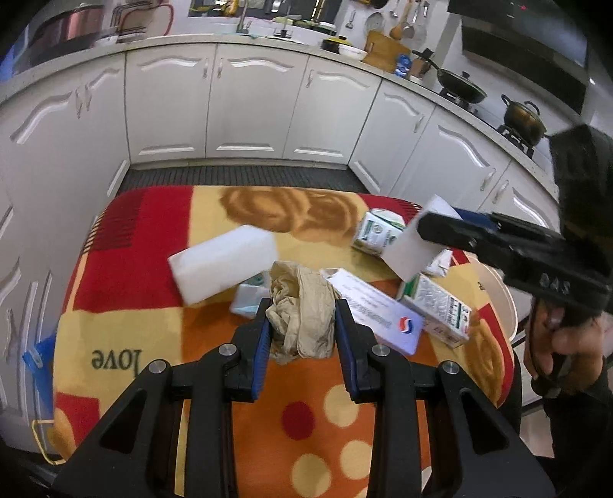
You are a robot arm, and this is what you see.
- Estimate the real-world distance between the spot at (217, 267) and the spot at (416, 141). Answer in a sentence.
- The Euclidean distance from the spot at (217, 267) to the spot at (416, 141) measures 45.1 in.
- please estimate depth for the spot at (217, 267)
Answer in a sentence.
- The camera's distance to the spot at (217, 267) comes out to 6.8 in.
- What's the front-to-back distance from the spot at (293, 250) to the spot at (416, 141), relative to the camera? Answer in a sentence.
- Behind the spot at (293, 250), at a greater camera distance, sits the spot at (416, 141), by 27.6 in.
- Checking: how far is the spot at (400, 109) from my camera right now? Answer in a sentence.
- The spot at (400, 109) sits 40.0 in from the camera.
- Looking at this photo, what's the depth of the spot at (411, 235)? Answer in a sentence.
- Looking through the camera, the spot at (411, 235) is about 6.0 in away.
